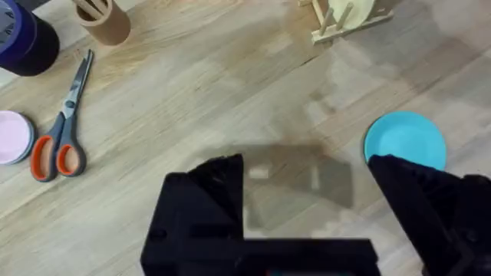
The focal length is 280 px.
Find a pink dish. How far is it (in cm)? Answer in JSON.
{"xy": [11, 136], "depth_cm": 41.7}
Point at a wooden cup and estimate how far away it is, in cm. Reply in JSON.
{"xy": [103, 19], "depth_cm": 38.8}
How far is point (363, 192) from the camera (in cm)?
40.2
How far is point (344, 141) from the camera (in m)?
0.412
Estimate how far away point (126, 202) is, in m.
0.410
